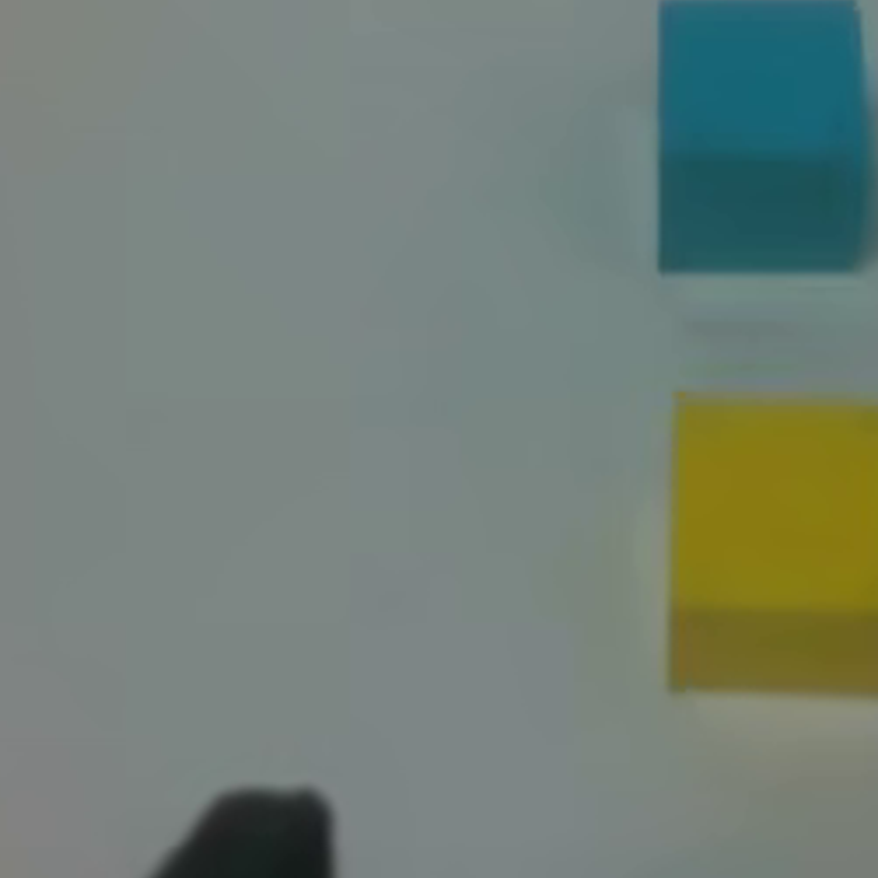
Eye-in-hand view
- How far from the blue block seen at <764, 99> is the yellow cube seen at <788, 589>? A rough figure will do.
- 4 inches.
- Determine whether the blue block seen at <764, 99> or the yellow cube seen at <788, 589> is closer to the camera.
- The yellow cube.
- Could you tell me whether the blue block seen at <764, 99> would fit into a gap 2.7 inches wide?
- Yes.
